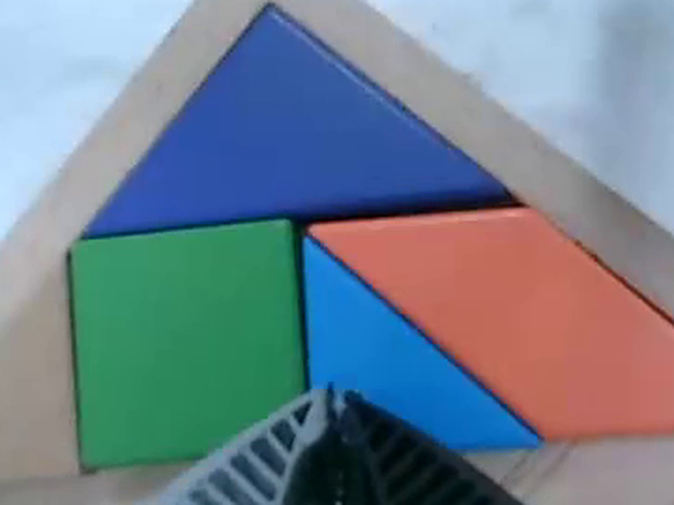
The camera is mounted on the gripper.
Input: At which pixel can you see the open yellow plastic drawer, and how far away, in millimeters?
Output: not found
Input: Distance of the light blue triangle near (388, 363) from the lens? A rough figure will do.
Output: 123 millimeters
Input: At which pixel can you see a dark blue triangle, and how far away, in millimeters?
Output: (285, 122), 131 millimeters
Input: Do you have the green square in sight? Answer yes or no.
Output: yes
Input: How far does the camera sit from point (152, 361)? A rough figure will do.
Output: 129 millimeters
